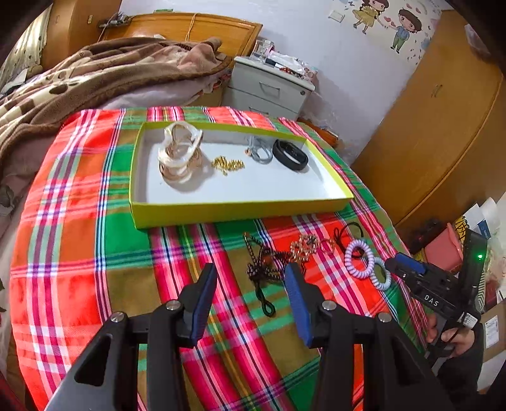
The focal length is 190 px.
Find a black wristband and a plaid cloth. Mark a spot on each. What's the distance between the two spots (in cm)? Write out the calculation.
Black wristband: at (283, 146), depth ≈ 32.0 cm
Plaid cloth: at (250, 346), depth ≈ 12.9 cm
Offset across the image ≈ 23.3 cm
Depth offset = 32.0 − 12.9 = 19.1 cm
Total distance = √(offset across the image² + depth offset²) = √(23.3² + 19.1²) = 30.1 cm
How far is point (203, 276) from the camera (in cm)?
10.0
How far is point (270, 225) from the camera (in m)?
0.21
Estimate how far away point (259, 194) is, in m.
0.23
